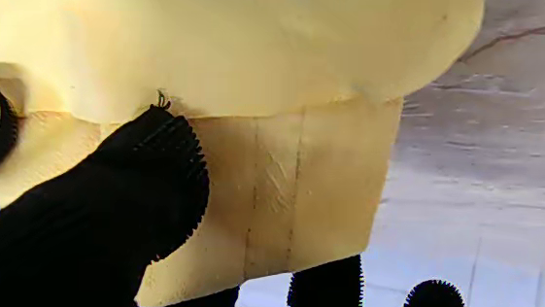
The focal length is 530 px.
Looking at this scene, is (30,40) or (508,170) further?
(508,170)

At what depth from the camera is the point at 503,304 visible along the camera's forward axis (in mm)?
412

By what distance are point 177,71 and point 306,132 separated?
3.1cm

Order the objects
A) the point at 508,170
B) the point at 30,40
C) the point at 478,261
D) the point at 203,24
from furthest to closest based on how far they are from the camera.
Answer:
the point at 478,261, the point at 508,170, the point at 30,40, the point at 203,24

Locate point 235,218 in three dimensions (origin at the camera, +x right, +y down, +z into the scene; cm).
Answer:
(-0.9, 1.5, 12.3)

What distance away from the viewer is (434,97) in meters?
0.142

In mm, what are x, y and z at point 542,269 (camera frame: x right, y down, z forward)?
(205, 88, 394)

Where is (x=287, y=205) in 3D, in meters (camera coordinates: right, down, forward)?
(0.003, 0.012, 0.121)

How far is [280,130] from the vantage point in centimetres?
11.7

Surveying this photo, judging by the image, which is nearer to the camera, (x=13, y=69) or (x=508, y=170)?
(x=13, y=69)

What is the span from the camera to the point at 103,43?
0.390 feet

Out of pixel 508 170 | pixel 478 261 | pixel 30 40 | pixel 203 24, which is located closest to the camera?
pixel 203 24

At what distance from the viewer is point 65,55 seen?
127mm

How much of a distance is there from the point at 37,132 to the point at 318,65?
3.53 inches

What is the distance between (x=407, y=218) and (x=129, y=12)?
25.3cm

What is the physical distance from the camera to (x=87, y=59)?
0.408 ft

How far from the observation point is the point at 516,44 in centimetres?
10.7

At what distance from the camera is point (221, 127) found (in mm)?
121

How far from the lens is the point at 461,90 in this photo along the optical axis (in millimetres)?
134

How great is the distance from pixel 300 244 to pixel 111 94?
0.057 meters

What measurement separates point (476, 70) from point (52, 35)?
97 millimetres
